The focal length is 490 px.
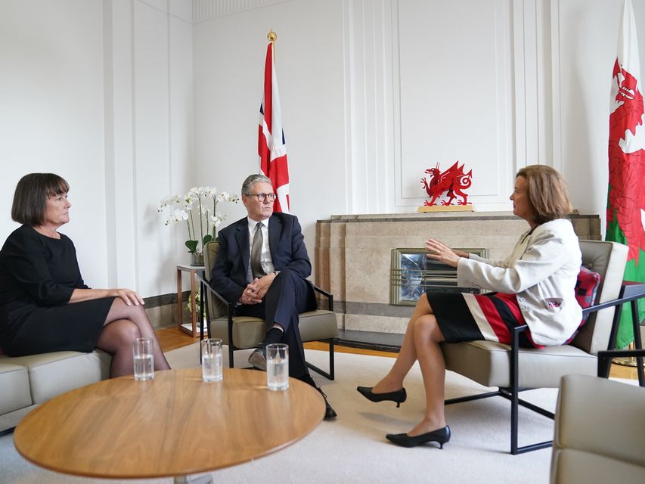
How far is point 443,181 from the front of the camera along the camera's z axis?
4066 mm

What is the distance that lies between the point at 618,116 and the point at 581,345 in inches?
78.0

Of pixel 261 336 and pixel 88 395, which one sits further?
pixel 261 336

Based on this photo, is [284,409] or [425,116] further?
[425,116]

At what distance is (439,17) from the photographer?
420cm

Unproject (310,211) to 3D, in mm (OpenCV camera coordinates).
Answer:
(-116, -294, 4714)

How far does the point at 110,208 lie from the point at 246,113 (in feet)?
5.47

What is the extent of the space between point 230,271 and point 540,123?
2.69 metres

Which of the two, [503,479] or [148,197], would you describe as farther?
[148,197]

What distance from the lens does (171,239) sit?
497 cm

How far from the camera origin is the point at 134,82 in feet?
14.9

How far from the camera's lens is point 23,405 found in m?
1.95

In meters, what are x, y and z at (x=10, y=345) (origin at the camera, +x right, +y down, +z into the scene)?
(-1.38, 0.45, 2.16)

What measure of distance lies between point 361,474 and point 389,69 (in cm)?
353

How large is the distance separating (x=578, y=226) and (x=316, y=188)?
7.35ft

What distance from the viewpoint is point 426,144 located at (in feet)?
14.0

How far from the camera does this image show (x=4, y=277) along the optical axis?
7.41ft

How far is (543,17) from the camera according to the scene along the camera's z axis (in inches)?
153

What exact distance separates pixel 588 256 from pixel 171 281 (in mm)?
3849

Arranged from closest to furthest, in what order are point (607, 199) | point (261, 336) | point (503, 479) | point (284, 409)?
point (284, 409) → point (503, 479) → point (261, 336) → point (607, 199)

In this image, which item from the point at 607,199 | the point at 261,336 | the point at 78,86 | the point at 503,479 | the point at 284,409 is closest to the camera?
the point at 284,409

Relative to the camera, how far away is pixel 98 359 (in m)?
2.23

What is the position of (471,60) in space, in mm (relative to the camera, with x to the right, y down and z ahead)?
(1241, -1509, 4103)
